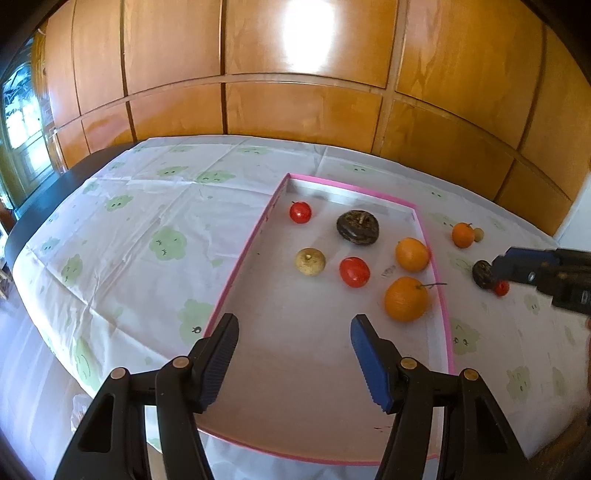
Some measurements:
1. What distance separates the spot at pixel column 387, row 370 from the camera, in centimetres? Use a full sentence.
The spot at pixel column 387, row 370 sits 6.9 centimetres from the camera.
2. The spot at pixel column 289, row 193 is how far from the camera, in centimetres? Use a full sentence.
Measured from the camera, the spot at pixel column 289, row 193 is 30.7 centimetres away.
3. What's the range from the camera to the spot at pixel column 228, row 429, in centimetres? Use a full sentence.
Along the camera's viewing axis, the spot at pixel column 228, row 429 is 12.0 centimetres out.
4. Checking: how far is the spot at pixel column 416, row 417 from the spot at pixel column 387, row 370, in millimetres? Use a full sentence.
The spot at pixel column 387, row 370 lies at a distance from the spot at pixel column 416, row 417 of about 24 millimetres.
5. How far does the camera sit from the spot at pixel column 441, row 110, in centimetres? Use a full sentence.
The estimated depth of the spot at pixel column 441, row 110 from the camera is 33.9 centimetres.
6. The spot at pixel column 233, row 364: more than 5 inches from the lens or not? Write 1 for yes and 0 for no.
1
